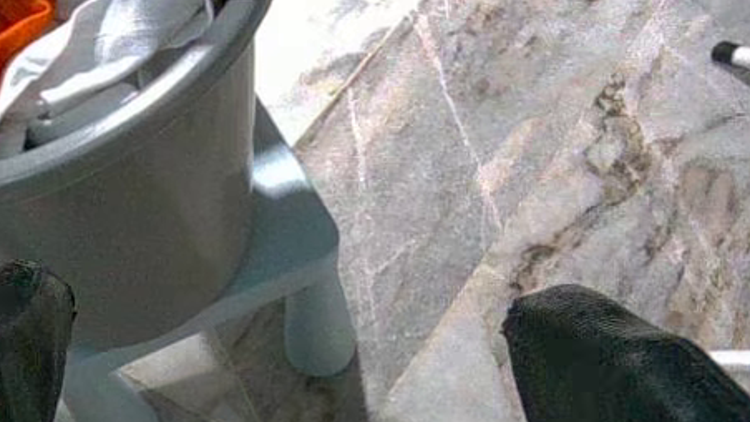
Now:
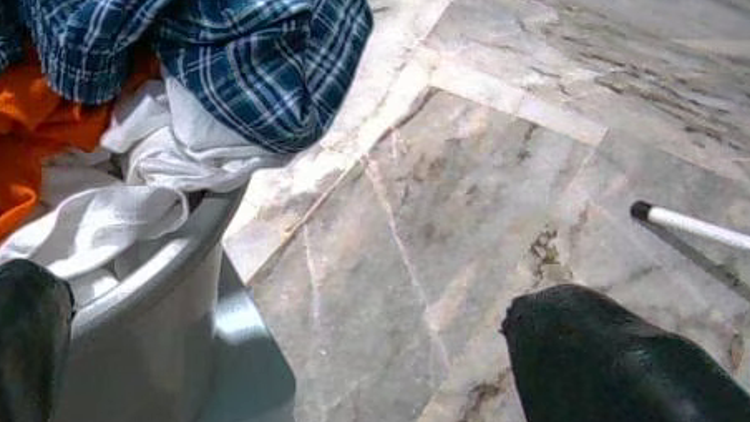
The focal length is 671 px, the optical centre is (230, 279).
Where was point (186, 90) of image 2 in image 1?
out of view
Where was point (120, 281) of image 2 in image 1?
[140, 92]
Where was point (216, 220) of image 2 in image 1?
[242, 23]
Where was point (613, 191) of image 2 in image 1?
[693, 33]
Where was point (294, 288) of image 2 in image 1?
[339, 153]
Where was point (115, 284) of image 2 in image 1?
[135, 96]
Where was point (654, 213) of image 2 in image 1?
[739, 54]
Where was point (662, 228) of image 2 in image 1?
[747, 71]
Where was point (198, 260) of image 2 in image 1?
[224, 65]
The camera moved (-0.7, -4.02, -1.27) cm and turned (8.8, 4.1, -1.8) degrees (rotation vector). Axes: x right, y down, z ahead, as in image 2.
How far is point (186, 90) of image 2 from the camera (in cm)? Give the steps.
Same point in image 1: out of view, so can't triangulate
Depth by eye ≈ 32.6 cm
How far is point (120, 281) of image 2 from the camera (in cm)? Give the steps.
Same point in image 1: (140, 92)
Lens distortion: small
Corrected for the turn = (140, 92) rotated by (-8.8, -4.1, 1.8) degrees = (98, 194)
Parallax in y = 194 - 281 = -87 px
Pixels from centre = 194 - 279 = -85 px
Depth = (focal length * move down - pixels from centre * move ahead) / parallax = (671 * (-4.02) - (-85) * (-1.27)) / (-87) = (-2697.42 - 107.95) / (-87) = -2805.37 / (-87) = 32.2 cm
